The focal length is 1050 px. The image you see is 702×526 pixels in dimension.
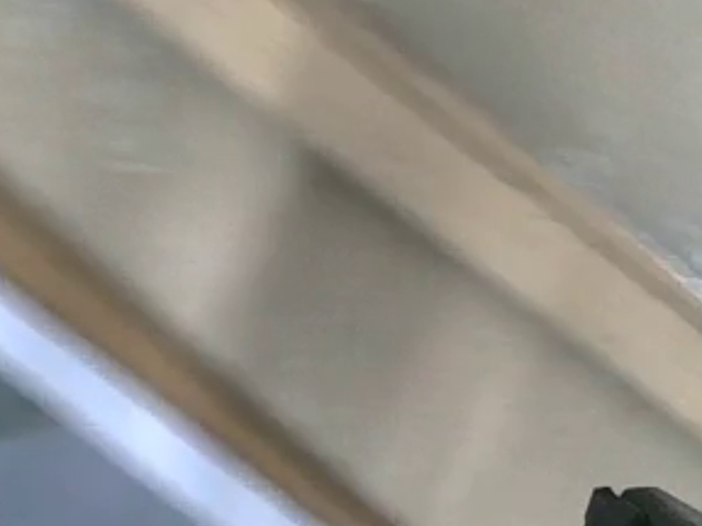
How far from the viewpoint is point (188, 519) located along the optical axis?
0.650 ft

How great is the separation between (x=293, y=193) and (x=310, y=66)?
0.071 ft

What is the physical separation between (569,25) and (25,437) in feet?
0.404

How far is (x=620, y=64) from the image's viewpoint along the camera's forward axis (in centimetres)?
17.8

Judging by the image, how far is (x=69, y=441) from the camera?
0.643 ft

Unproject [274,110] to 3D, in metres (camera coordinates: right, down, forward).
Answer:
(-0.013, -0.026, 0.182)

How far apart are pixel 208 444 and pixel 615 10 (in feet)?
0.344

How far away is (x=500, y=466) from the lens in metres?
0.193

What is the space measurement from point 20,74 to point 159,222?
0.034 m

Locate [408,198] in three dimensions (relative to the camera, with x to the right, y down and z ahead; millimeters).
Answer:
(10, -11, 184)

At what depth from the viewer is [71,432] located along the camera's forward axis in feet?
0.641

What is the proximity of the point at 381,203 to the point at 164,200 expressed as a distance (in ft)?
0.125

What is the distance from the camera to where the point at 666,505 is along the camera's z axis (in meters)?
0.131

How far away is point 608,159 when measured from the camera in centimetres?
18.1

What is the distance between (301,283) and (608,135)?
0.194ft

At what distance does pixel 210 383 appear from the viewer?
7.59 inches

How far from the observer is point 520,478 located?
7.63 inches

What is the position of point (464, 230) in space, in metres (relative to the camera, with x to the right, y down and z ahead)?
(0.020, -0.005, 0.185)
